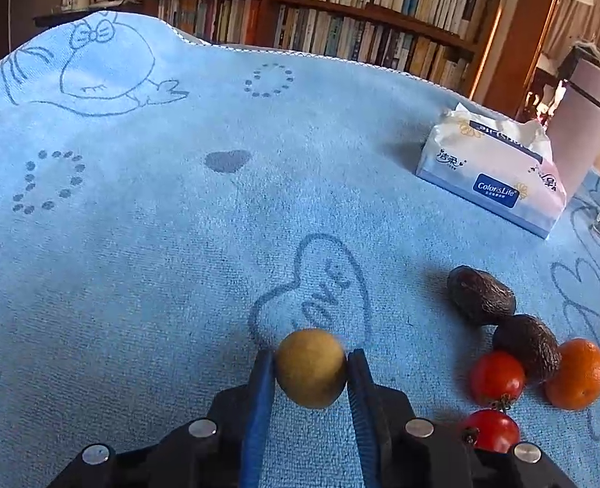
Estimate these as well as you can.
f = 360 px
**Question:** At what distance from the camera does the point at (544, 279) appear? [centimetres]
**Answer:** 21.1 centimetres

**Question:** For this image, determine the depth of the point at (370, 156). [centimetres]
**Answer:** 28.1 centimetres

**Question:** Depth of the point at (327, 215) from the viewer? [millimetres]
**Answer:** 213 millimetres

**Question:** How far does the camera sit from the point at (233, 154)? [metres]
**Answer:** 0.246 metres

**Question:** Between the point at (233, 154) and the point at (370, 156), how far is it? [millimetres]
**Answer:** 109 millimetres

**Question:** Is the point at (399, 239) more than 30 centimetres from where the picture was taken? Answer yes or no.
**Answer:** no

